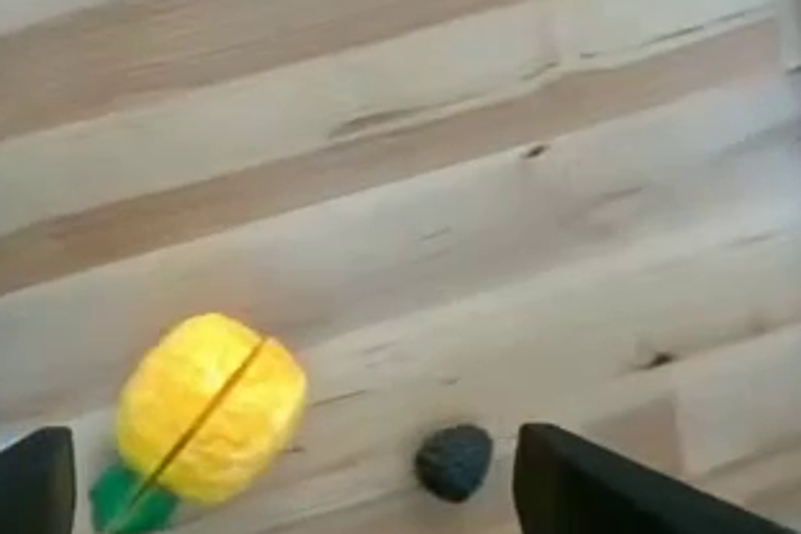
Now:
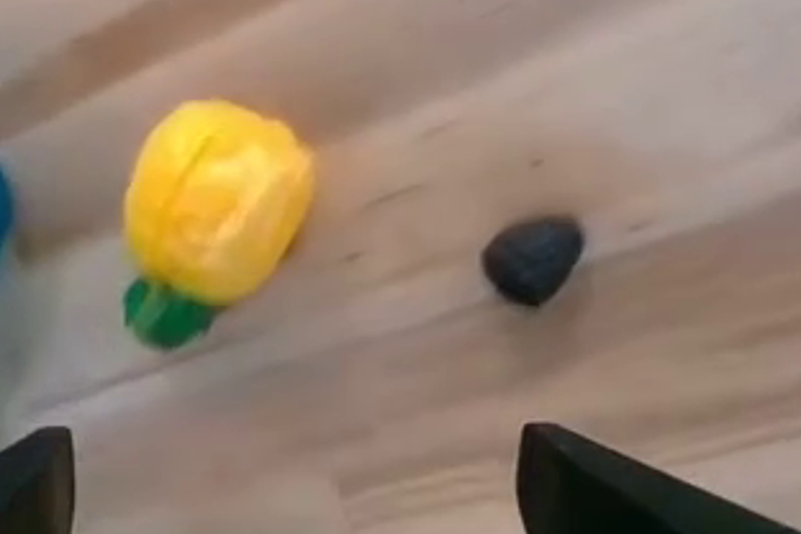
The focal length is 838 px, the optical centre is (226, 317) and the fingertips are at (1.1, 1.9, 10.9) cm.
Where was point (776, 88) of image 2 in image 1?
[610, 342]
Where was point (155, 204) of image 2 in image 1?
[181, 419]
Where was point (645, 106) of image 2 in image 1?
[530, 345]
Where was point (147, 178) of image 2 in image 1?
[168, 389]
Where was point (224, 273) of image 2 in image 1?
[233, 483]
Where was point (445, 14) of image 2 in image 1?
[397, 254]
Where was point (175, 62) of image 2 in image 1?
[153, 259]
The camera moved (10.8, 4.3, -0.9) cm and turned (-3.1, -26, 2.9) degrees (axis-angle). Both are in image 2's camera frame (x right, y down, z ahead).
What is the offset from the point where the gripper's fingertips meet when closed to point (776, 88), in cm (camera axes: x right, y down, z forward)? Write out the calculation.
Same point in image 1: (610, 342)
Lens distortion: small
With the camera's turn undone = (610, 342) rotated by (3.1, 26, -2.9) degrees = (1247, 256)
Parallax in x = 1247 - 776 = 471 px
Pixels from centre = 1247 - 226 = 1021 px
Depth = (focal length * move right - pixels from centre * move ahead) / parallax = (838 * 10.8 - 1021 * (-0.9)) / 471 = (9050.4 - (-918.9)) / 471 = 9969.3 / 471 = 21.2 cm
Right of the camera: about 14.1 cm
Down from the camera: about -5.9 cm
From the fingertips = (right, down, depth) - fingertips = (14.1, -5.9, 21.2) - (1.1, 1.9, 10.9) = (13.0, -7.8, 10.3) cm
Between the fingers? no
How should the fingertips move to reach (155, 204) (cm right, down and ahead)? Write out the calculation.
Same point in image 1: (181, 419)
Lens distortion: small
With the camera's turn undone = (181, 419) rotated by (3.1, 26, -2.9) degrees = (584, 371)
Parallax in x = 584 - 155 = 429 px
Pixels from centre = 584 - 226 = 358 px
Depth = (focal length * move right - pixels from centre * move ahead) / parallax = (838 * 10.8 - 358 * (-0.9)) / 429 = (9050.4 - (-322.2)) / 429 = 9372.6 / 429 = 21.8 cm
Right of the camera = (x - centre x) * depth / focal length = (155 - 226) * 21.8 / 838 = -1.8 cm
Down from the camera = (y - centre y) * depth / focal length = (204 - 317) * 21.8 / 838 = -2.9 cm
From the fingertips = (right, down, depth) - fingertips = (-1.8, -2.9, 21.8) - (1.1, 1.9, 10.9) = (-2.9, -4.8, 10.9) cm
Between the fingers? no
